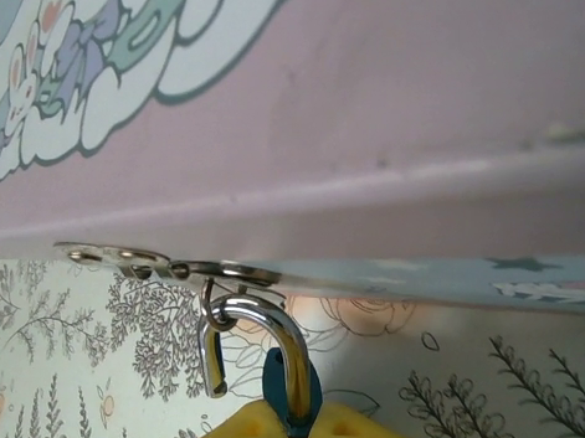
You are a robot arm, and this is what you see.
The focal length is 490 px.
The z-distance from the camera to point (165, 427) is 15.2 centimetres.
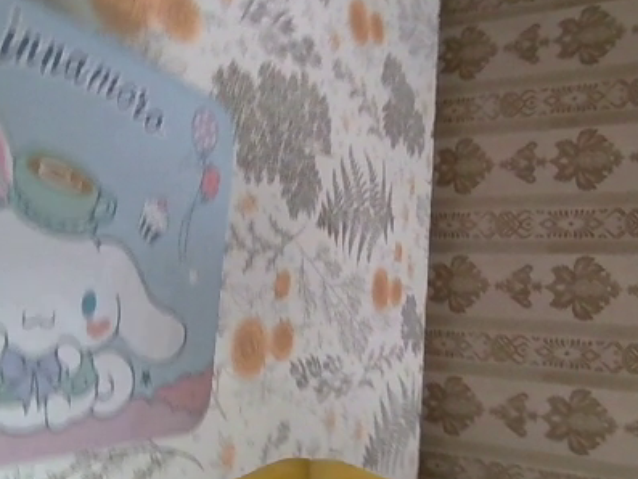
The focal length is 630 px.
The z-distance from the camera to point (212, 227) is 24.3 centimetres.
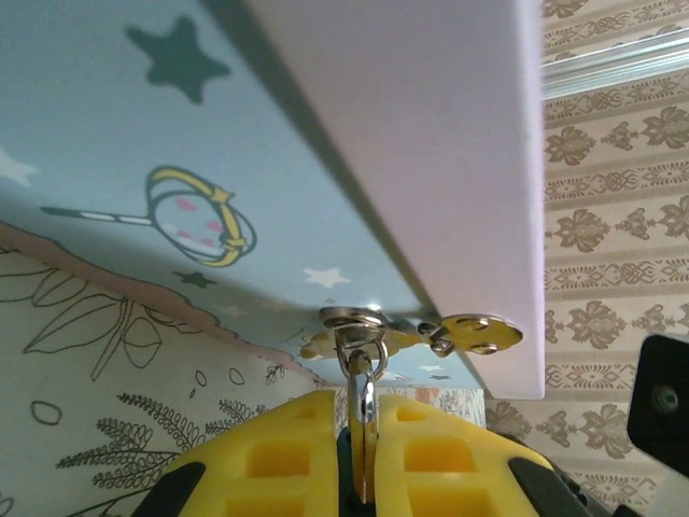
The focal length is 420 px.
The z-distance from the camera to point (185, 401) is 9.3 centimetres.
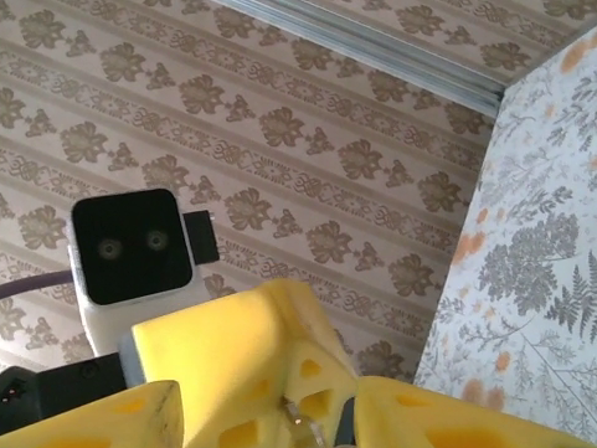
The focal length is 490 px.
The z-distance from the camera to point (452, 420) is 7.4 centimetres.
